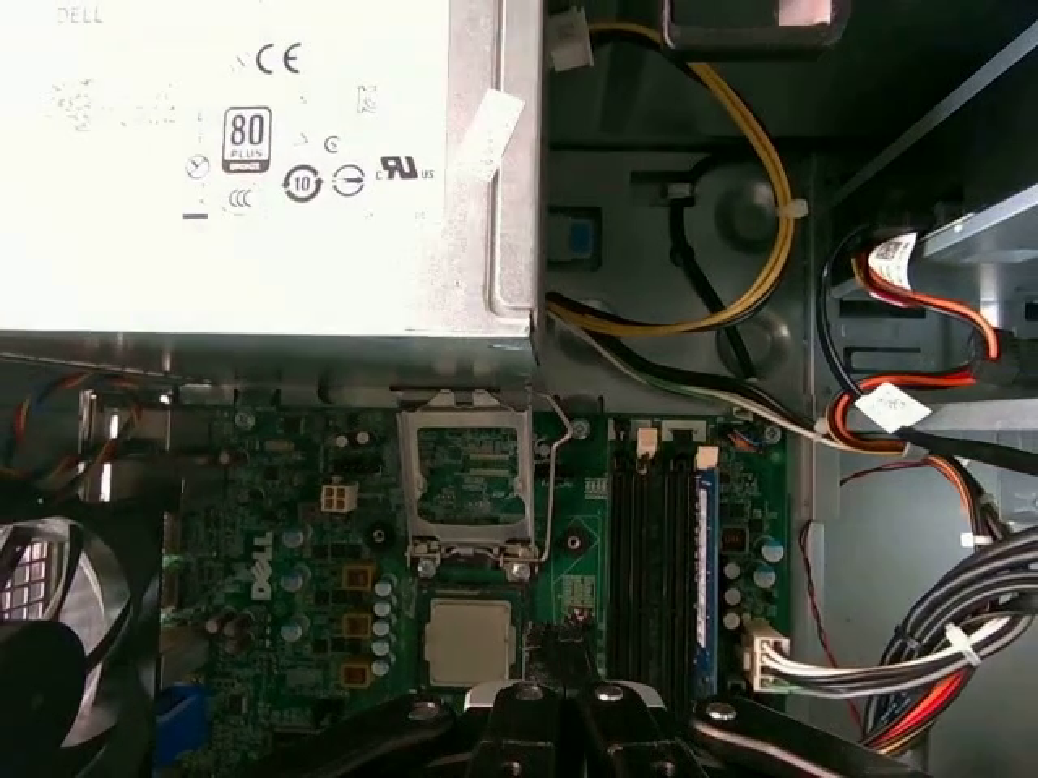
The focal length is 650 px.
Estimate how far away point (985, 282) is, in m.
0.214
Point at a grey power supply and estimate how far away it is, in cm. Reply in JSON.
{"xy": [244, 162], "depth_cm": 11.2}
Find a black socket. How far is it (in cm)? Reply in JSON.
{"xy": [378, 534], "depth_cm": 24.8}
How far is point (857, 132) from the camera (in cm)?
23.5
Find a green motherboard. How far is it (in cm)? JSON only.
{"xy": [294, 553], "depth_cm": 25.1}
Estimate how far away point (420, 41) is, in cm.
11.1
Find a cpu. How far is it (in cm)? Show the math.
Pixel: (471, 641)
Edges: (425, 642), (511, 642)
Size in pixels = 511 - 425 = 86 px
Physical size ~ 3.2 cm
Depth = focal length * physical size / size in pixels = 650 * 3.2 / 86 = 24.2 cm
